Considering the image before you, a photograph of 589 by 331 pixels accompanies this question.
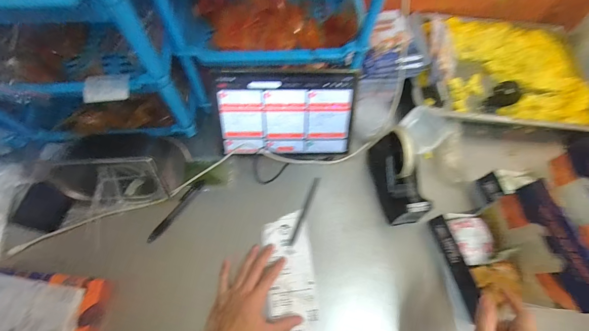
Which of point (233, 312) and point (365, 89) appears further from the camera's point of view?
point (365, 89)

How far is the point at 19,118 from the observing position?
0.48 meters

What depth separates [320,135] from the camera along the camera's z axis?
0.54m

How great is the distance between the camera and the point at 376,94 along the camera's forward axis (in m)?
0.60

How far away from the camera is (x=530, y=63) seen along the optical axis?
25.05 inches

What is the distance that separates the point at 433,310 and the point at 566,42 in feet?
2.20

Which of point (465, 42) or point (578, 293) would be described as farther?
point (465, 42)

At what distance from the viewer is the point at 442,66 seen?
0.61 m

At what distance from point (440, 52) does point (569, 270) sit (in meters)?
0.44

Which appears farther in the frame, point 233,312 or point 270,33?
point 270,33

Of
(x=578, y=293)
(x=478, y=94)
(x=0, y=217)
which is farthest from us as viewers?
(x=478, y=94)

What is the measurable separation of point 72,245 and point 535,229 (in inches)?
28.85

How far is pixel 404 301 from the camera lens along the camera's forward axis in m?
0.48

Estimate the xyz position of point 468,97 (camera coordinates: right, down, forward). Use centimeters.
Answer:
(38.4, -14.9, 63.4)

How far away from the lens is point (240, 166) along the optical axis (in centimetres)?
54.9

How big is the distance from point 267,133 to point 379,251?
0.977 ft

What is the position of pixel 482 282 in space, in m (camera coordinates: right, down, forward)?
(0.304, 0.189, 0.464)

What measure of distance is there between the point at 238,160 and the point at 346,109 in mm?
222

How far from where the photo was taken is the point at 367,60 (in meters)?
0.56

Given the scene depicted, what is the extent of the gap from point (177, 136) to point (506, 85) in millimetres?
679

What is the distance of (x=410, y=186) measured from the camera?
0.49 meters

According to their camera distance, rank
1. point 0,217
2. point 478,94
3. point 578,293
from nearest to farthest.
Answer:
point 578,293, point 0,217, point 478,94

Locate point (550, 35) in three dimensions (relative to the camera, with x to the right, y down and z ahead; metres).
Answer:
(0.579, -0.295, 0.651)
